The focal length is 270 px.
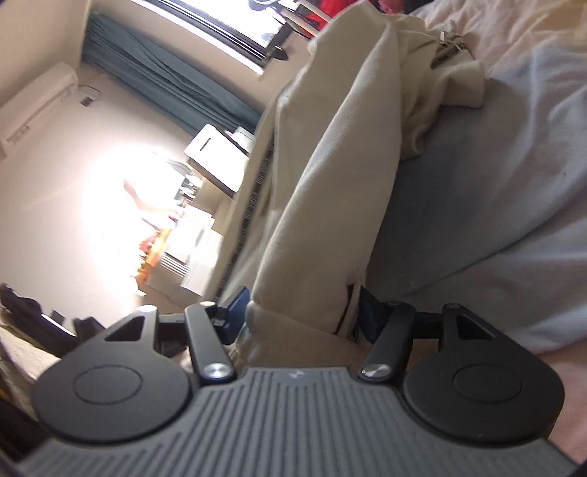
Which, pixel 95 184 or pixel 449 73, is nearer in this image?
pixel 449 73

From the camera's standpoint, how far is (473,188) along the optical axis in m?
0.163

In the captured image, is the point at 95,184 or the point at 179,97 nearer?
the point at 95,184

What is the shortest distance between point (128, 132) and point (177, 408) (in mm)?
2376

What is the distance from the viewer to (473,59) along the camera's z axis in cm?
21.5

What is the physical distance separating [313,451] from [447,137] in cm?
24.0

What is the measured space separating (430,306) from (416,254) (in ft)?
0.144

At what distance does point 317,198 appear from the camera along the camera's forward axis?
114mm

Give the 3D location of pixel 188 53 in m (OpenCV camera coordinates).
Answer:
(-0.840, -1.328, 1.635)

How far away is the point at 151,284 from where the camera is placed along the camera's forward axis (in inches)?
44.82

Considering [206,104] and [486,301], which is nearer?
[486,301]

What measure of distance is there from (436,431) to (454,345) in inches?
1.18

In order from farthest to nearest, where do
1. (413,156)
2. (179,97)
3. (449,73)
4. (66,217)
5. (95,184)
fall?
(179,97), (95,184), (66,217), (413,156), (449,73)

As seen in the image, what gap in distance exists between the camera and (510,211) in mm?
130

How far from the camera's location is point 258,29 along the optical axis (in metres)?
1.476

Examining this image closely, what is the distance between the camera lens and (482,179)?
15.9 centimetres

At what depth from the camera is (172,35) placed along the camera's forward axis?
1.524 metres

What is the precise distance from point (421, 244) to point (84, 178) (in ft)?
6.740

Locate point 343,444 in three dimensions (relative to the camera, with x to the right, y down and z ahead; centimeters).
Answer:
(0.8, 3.7, 3.5)

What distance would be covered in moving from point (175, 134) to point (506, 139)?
236.8 centimetres

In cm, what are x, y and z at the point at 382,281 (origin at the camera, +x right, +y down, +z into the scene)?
(6.4, 4.0, 20.0)

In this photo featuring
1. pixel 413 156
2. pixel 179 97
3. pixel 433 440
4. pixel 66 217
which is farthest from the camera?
pixel 179 97

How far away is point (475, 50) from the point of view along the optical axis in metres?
0.215
